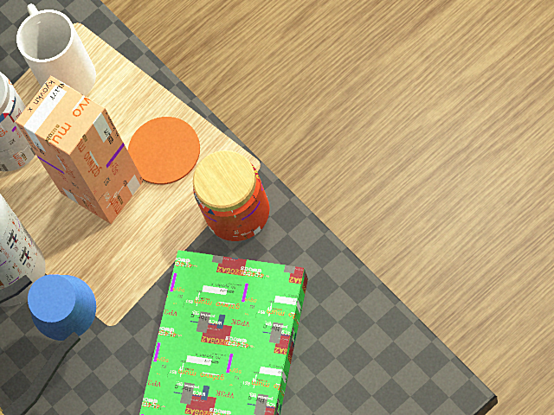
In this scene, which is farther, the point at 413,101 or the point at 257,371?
the point at 413,101

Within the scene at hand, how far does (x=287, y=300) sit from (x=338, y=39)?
1284 millimetres

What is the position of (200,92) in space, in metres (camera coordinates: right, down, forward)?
(-0.135, -0.202, 3.248)

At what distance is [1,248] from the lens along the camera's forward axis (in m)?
1.990

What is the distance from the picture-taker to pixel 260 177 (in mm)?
2134

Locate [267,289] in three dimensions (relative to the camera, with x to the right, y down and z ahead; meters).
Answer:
(-0.010, 0.091, 2.041)

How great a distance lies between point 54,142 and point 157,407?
31.0 centimetres

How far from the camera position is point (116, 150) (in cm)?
204.9

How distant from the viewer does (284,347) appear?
6.602ft

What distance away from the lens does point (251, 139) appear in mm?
3198

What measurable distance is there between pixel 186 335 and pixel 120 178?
7.87 inches

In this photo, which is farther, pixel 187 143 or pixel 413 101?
pixel 413 101

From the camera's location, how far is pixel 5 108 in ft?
6.792

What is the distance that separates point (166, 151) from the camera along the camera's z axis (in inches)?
84.99

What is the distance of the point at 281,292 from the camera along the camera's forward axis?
2037 mm

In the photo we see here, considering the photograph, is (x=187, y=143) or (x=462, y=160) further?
(x=462, y=160)

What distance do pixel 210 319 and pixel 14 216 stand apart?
24.3 centimetres
